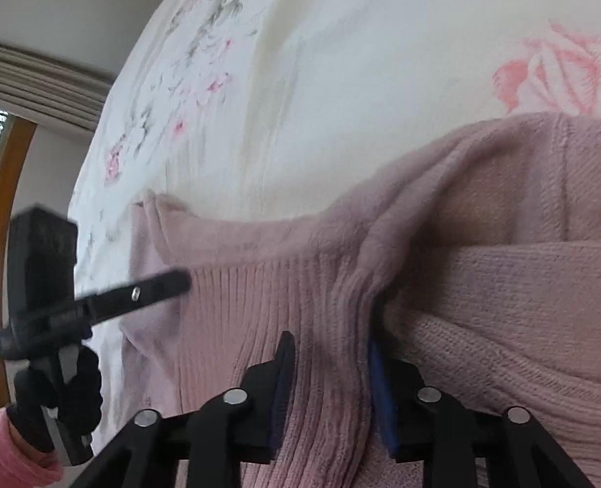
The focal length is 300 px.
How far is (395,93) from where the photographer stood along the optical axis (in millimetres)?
142

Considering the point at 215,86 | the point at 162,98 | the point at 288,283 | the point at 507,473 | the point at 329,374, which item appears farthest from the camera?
the point at 162,98

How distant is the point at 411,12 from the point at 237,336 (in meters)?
0.227

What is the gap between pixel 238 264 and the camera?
0.537 feet

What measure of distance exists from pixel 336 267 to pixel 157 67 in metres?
0.605

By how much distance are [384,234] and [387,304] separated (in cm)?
2.8

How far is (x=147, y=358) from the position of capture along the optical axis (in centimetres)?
25.9

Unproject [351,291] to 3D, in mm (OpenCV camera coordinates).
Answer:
(19, 17, 107)

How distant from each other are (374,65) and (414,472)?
208 mm

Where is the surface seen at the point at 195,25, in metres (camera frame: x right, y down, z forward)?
(-0.202, -0.399, 0.415)

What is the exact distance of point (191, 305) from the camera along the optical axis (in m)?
0.196

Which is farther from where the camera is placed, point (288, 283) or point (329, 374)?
point (288, 283)

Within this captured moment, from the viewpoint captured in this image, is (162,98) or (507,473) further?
(162,98)

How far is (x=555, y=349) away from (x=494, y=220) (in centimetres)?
5.0

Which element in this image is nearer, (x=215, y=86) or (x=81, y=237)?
(x=215, y=86)

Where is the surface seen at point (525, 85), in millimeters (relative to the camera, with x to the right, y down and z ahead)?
(97, -73, 90)

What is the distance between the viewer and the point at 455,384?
8.3cm

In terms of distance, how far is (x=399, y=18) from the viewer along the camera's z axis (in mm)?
147

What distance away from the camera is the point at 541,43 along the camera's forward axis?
0.082 metres

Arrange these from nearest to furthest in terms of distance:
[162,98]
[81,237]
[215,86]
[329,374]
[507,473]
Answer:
[507,473], [329,374], [215,86], [162,98], [81,237]

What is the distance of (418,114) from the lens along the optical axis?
0.427 feet

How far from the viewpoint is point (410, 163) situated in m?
0.107

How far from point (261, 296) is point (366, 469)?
0.094 metres
